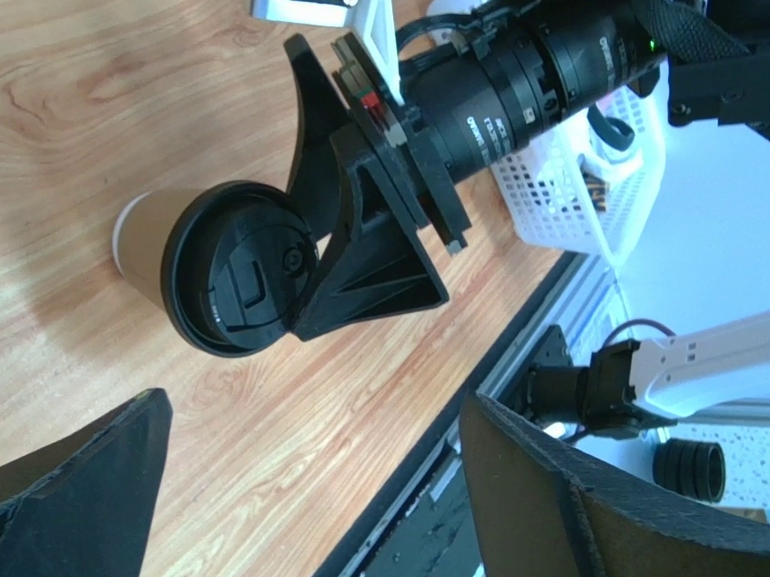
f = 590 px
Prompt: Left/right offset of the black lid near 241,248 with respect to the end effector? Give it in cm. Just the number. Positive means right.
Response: -3.5

